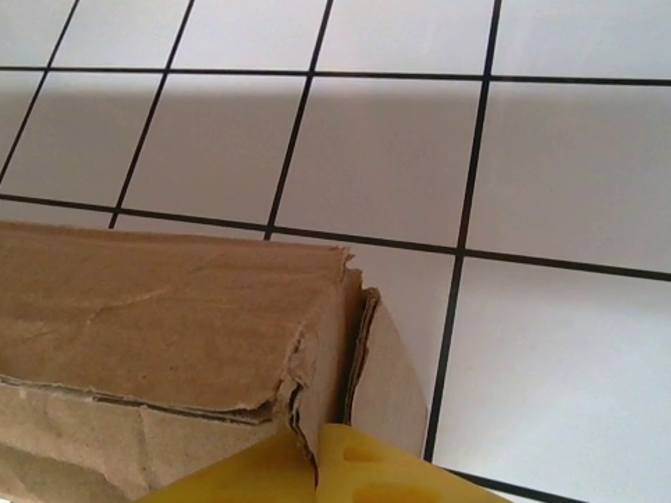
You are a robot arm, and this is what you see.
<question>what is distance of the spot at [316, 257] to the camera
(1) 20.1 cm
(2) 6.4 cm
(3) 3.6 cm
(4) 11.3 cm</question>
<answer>4</answer>
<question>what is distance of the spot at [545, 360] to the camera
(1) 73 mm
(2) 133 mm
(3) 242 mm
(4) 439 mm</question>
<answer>3</answer>
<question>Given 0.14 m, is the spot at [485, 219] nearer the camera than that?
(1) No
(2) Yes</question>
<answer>1</answer>
